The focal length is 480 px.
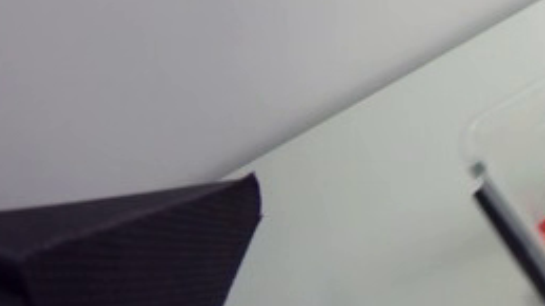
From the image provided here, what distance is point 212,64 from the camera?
0.575m

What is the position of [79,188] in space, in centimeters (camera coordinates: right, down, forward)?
(-28.0, 6.0, 65.2)

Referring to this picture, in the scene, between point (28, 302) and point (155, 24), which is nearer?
point (28, 302)

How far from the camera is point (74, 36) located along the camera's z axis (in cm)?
51.0

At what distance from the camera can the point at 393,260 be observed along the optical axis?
0.473m

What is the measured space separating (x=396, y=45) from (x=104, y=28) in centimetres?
37.6

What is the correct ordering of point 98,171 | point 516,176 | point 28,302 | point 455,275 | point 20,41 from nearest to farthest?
point 28,302 < point 516,176 < point 455,275 < point 20,41 < point 98,171

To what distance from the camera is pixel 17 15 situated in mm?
477

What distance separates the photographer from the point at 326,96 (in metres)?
0.645

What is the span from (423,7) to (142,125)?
15.76 inches

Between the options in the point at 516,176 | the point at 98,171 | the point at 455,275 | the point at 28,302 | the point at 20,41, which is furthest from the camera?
the point at 98,171

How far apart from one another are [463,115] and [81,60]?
0.461 m

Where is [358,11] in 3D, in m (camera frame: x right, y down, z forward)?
(0.103, -0.175, 0.568)

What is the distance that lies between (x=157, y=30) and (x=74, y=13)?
0.100 meters

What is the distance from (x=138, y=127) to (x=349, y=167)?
275mm

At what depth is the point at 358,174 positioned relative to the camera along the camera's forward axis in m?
0.564

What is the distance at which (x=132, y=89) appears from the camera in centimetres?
57.2

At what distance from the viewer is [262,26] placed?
556 mm

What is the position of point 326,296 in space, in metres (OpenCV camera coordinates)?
(0.050, 0.151, 0.487)

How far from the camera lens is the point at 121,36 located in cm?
52.4

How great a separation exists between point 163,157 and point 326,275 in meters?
0.280

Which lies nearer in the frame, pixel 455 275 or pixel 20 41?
pixel 455 275
